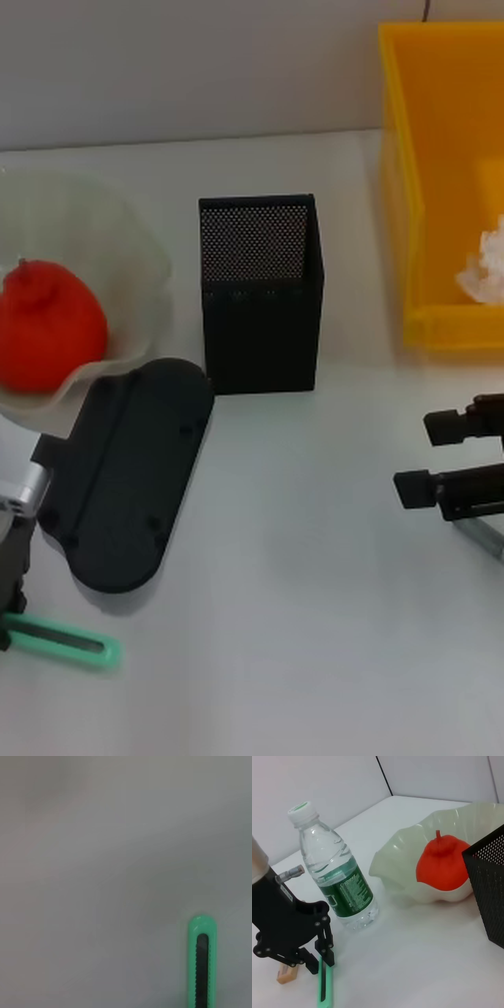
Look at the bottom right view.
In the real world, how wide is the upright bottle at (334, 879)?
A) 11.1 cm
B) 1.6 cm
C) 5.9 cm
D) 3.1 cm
C
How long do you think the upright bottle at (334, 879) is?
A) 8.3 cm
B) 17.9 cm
B
